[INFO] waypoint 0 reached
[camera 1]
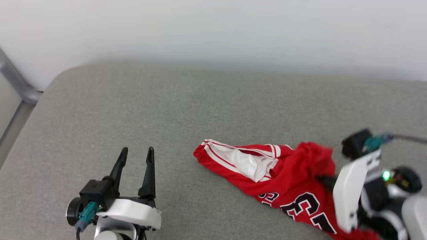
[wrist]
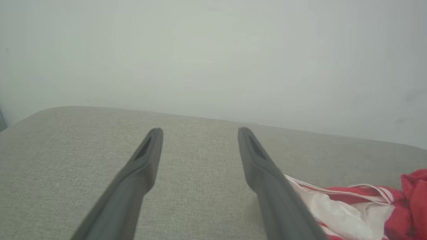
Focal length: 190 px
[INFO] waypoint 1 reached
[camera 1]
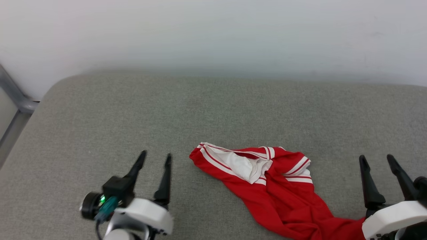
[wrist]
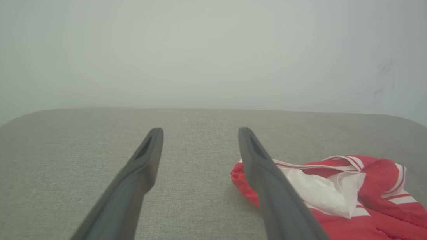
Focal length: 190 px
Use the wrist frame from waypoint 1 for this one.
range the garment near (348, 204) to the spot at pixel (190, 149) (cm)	22.5
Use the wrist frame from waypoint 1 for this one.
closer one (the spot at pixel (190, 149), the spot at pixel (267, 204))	spot at pixel (267, 204)
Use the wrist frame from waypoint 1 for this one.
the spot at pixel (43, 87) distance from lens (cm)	55.1
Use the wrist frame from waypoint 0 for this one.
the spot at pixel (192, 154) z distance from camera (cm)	32.8
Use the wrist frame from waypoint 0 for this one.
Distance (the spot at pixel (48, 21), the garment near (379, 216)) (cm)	81.6
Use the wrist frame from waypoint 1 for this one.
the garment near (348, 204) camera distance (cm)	21.7
